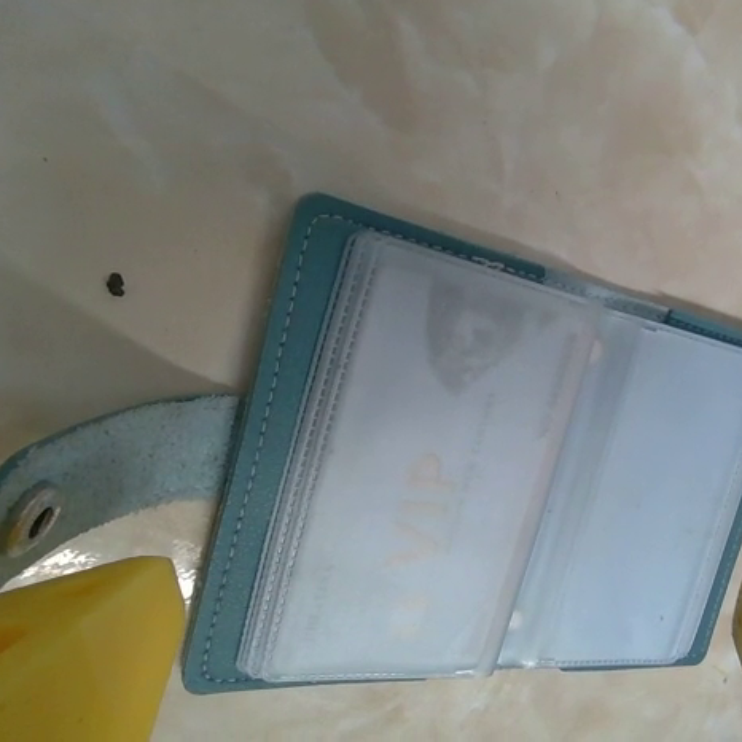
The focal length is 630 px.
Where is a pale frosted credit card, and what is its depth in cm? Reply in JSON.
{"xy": [467, 359], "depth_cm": 13.6}
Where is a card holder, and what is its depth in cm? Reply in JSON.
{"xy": [505, 470], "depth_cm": 14.4}
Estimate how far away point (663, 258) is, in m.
0.17
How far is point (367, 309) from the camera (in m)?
0.12
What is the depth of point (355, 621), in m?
0.14
